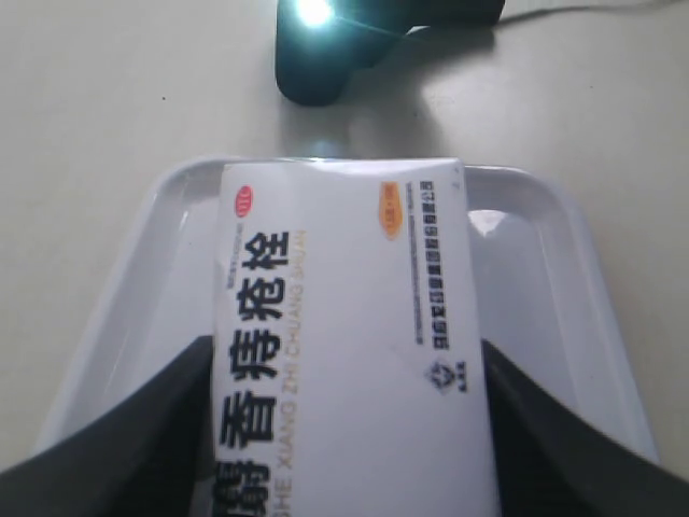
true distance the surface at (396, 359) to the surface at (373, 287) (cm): 1.4
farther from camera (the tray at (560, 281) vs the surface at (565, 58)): surface at (565, 58)
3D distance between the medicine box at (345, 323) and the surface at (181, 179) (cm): 17.3
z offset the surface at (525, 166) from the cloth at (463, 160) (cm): not visible
